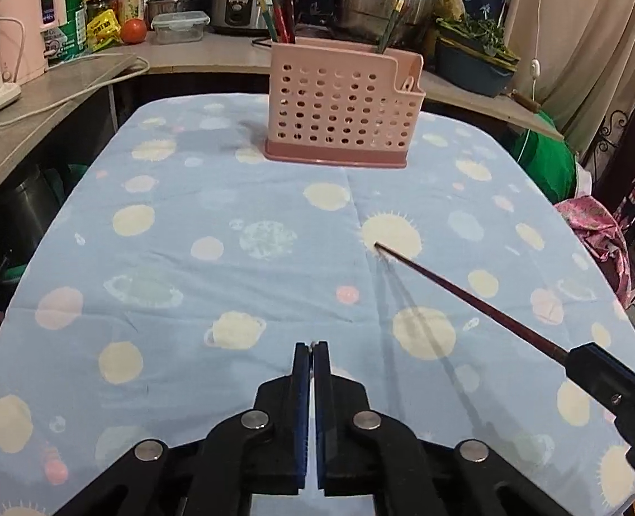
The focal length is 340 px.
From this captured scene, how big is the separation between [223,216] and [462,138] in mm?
467

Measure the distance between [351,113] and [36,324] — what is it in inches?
15.21

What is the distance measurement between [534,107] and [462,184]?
2.203 ft

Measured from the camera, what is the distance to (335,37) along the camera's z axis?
0.756 metres

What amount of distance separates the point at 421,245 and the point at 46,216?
0.618 m

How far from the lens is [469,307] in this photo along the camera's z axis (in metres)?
0.286

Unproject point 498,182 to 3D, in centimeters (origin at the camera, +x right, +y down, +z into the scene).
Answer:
(27.4, -11.4, 45.9)

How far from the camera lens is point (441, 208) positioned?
380mm

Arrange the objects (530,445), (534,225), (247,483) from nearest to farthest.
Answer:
(247,483), (530,445), (534,225)

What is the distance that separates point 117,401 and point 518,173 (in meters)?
0.632

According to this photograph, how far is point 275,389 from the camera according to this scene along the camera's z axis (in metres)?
0.094

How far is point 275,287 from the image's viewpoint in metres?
0.275

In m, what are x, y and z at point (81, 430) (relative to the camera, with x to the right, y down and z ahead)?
(-0.156, 0.114, 0.166)

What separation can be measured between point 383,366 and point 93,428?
210 mm

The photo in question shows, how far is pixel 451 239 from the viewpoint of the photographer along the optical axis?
34.6 cm

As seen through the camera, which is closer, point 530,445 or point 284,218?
point 530,445

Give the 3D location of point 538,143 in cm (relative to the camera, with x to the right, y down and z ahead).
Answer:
(67.5, -35.0, 85.2)

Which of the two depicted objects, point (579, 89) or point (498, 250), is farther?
point (579, 89)

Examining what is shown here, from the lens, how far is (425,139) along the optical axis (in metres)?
0.521

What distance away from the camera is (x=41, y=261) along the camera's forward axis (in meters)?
0.252

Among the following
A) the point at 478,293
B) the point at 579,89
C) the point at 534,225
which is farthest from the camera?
the point at 579,89

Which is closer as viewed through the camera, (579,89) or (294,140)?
(294,140)

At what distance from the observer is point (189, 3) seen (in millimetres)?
807
